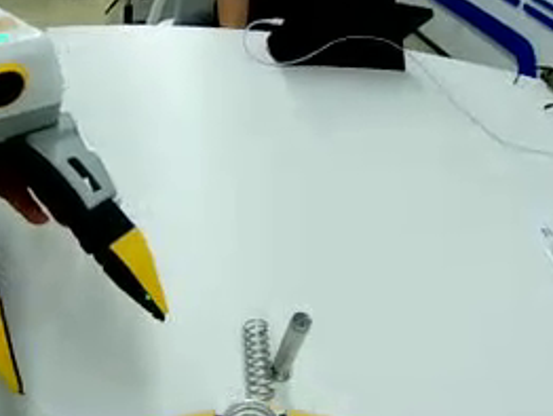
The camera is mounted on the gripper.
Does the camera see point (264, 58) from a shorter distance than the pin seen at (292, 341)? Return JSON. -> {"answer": false}
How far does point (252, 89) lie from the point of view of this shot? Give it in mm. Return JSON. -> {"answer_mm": 533}
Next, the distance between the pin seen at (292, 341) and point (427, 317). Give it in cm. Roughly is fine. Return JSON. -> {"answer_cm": 14}
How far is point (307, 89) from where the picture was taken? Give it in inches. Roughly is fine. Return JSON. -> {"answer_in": 22}
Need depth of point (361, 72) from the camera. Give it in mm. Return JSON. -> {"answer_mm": 642}
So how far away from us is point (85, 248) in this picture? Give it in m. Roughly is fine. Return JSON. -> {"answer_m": 0.23}
